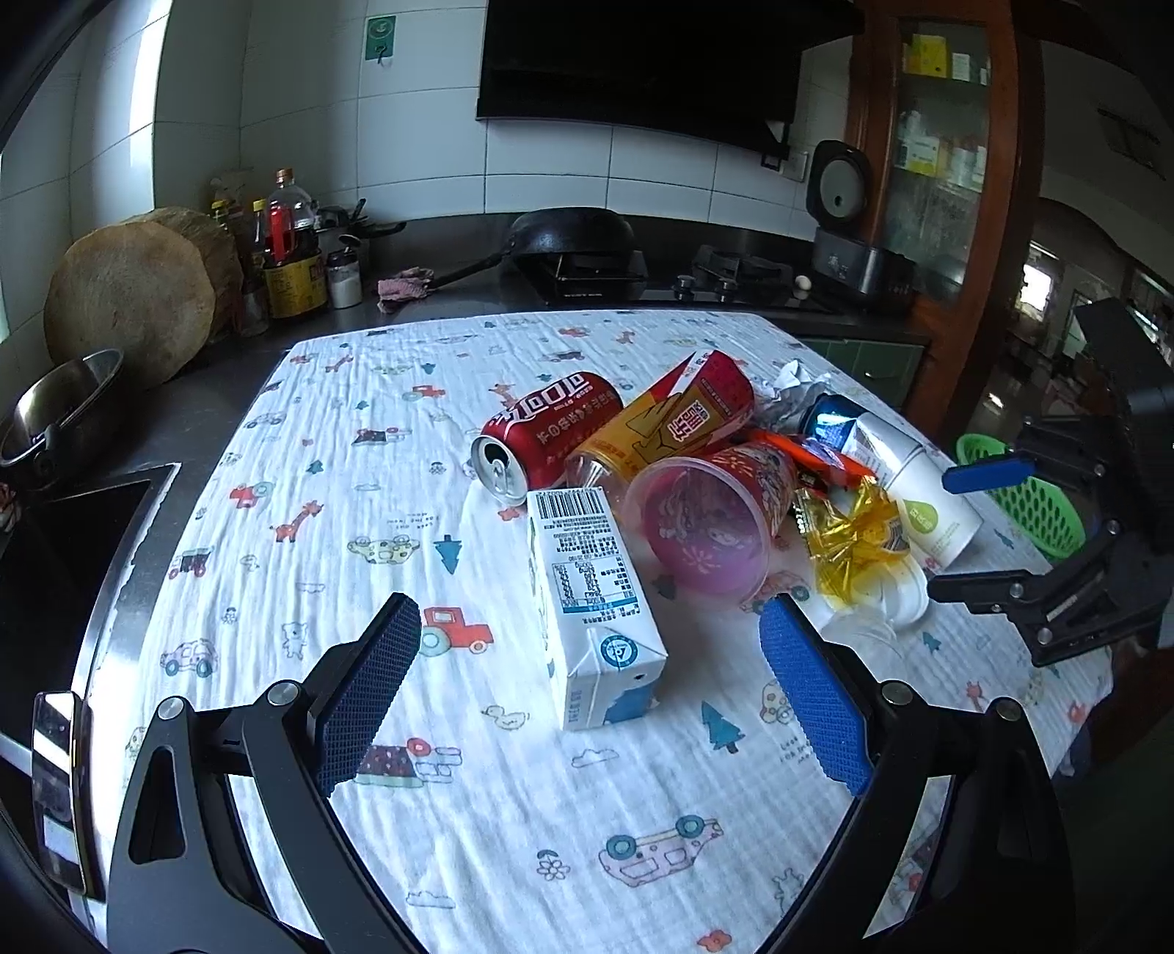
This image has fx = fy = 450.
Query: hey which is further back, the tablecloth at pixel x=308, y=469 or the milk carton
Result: the tablecloth
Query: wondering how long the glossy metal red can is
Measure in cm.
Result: about 12.1cm
